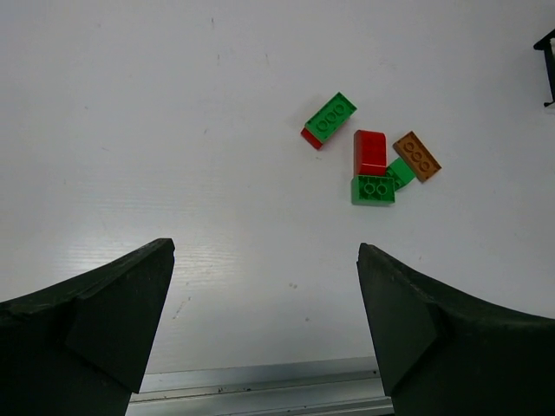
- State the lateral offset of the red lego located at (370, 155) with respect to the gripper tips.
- right by 11.7 centimeters
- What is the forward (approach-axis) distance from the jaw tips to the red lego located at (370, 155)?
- 23.2 centimeters
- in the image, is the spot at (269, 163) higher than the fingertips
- yes
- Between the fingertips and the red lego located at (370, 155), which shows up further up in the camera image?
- the red lego located at (370, 155)
